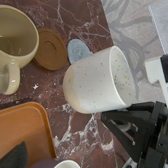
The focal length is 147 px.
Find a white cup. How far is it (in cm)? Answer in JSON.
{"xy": [96, 81], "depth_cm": 19.8}
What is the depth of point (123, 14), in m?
0.70
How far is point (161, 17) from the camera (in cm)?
56.9
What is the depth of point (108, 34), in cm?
65.4
